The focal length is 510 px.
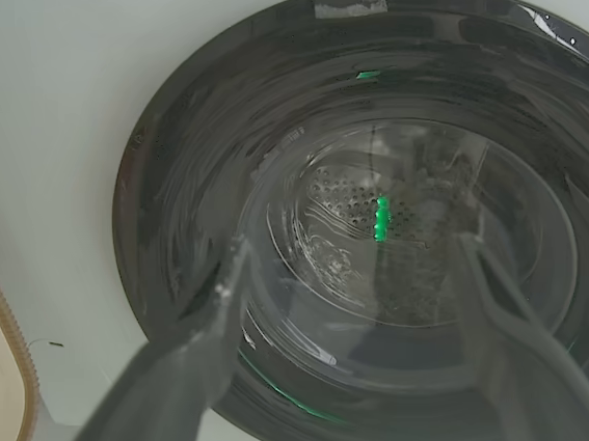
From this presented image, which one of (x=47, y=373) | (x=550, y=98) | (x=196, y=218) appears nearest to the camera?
(x=550, y=98)

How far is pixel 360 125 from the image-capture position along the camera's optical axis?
0.399 m

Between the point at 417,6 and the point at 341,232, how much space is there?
0.810 ft

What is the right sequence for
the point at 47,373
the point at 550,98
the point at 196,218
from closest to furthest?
1. the point at 550,98
2. the point at 196,218
3. the point at 47,373

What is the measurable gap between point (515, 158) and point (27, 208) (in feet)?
1.519

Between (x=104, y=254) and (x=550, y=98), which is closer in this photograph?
(x=550, y=98)

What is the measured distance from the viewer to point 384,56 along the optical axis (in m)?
0.342

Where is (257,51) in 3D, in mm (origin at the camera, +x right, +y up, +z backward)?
(-25, 117, -358)

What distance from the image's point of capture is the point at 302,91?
37.3cm

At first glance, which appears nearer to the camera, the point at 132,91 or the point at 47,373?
the point at 132,91

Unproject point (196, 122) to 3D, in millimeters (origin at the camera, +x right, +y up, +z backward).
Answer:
(-73, 74, -401)

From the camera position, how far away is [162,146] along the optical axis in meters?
0.417

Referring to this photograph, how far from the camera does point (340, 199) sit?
1.605 ft

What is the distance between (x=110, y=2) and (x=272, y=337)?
1.094 feet

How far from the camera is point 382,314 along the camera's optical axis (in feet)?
1.789

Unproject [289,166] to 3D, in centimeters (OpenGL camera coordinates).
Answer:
(-0.4, 4.7, -44.9)

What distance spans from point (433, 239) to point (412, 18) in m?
0.229

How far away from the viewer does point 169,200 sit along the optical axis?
44.6cm

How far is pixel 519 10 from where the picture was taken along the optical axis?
0.997 feet

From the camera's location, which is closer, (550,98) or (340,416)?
(550,98)

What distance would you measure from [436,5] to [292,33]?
0.096 meters

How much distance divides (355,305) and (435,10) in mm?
325

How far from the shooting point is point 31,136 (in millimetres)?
490
